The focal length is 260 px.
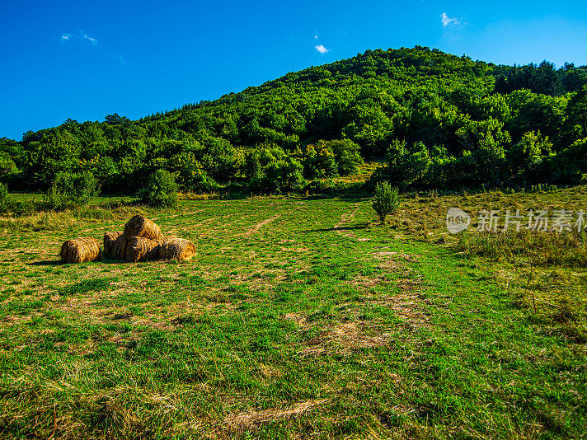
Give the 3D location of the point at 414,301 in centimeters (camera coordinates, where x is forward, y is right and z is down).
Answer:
(773, 361, 245)

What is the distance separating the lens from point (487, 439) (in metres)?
3.24

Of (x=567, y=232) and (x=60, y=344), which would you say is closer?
(x=60, y=344)

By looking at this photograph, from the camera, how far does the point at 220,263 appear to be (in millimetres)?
13217

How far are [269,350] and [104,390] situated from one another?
2.81 metres

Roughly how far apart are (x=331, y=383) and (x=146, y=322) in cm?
529

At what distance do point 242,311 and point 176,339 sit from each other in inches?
75.3

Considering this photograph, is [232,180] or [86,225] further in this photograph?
[232,180]

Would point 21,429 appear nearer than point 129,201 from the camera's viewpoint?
Yes

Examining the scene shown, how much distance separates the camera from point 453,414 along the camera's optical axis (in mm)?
3695

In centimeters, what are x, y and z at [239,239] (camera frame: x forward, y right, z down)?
(1934, -397, 143)

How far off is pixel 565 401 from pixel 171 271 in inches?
493

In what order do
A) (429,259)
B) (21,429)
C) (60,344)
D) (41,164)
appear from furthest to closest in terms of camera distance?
1. (41,164)
2. (429,259)
3. (60,344)
4. (21,429)

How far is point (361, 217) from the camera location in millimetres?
27658

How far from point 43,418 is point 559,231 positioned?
21.1 meters

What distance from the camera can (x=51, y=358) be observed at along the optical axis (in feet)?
17.8

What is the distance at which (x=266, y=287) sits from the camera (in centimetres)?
962

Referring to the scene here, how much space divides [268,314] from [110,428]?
4.14 m

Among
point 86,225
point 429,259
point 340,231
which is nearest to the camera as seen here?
point 429,259

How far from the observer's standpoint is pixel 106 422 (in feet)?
12.1

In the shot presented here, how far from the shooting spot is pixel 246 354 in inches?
211

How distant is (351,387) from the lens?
433 cm

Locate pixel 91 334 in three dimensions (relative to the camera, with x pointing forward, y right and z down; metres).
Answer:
(6.47, -4.92, 2.78)
